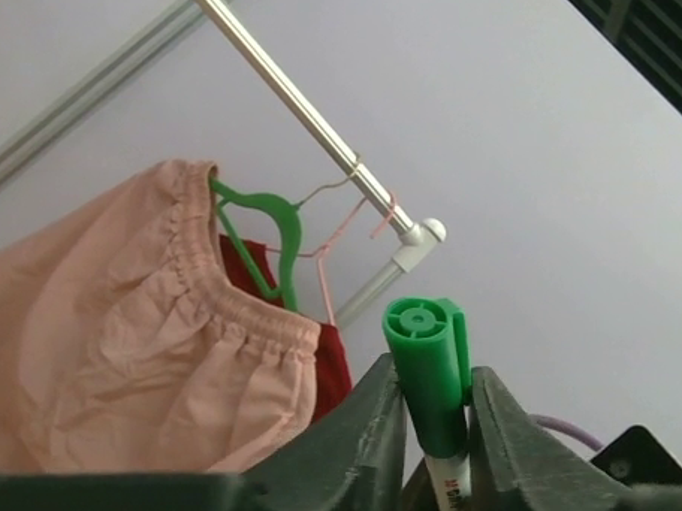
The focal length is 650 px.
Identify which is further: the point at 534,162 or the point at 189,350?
the point at 534,162

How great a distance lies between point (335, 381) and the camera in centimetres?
57.2

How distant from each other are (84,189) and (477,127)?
528 millimetres

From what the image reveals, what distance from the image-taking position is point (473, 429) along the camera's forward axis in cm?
10.4

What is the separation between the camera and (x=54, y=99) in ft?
3.070

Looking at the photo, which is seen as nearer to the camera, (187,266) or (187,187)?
(187,266)

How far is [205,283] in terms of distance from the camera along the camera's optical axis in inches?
24.74

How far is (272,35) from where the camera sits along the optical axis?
3.019ft

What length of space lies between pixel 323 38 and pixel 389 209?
0.353 meters

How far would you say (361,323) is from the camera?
0.819m

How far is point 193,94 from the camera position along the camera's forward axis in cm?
92.4

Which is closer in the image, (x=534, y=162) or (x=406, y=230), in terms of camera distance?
(x=406, y=230)

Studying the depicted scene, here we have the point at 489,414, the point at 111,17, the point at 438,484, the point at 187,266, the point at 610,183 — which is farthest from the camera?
the point at 111,17

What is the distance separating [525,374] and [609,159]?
293 mm

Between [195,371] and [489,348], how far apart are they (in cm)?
35.9

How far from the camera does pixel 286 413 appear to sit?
20.80 inches

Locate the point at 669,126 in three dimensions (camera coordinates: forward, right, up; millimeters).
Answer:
(777, 416, 166)

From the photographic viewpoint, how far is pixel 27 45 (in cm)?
84.5

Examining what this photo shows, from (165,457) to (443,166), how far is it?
480 millimetres

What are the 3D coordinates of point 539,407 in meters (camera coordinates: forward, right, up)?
(0.742, 0.237, -0.182)

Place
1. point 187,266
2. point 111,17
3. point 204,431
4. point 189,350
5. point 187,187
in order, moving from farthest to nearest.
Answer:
1. point 111,17
2. point 187,187
3. point 187,266
4. point 189,350
5. point 204,431

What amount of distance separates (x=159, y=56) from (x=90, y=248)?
0.338m

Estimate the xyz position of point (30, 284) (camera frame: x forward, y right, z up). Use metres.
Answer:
(0.761, -0.335, -0.034)
